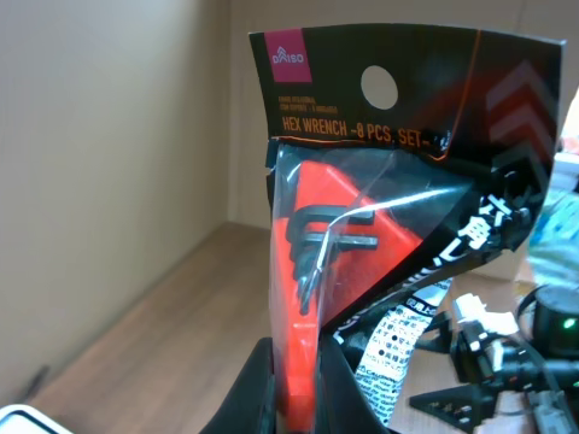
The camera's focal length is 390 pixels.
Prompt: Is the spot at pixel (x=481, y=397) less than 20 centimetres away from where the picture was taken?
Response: No

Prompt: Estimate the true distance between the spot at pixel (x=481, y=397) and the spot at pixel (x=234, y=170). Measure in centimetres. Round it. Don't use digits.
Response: Eighty-five centimetres

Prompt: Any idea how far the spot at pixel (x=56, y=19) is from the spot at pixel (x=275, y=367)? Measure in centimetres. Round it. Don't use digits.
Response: Fifty-nine centimetres

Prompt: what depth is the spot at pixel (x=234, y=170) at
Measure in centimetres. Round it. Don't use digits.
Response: One hundred eleven centimetres

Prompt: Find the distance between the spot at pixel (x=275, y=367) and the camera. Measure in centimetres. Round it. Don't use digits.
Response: Eight centimetres

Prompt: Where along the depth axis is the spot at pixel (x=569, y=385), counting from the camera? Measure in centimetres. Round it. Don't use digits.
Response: Forty-three centimetres

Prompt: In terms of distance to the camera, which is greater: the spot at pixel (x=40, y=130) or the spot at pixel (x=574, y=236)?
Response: The spot at pixel (x=574, y=236)

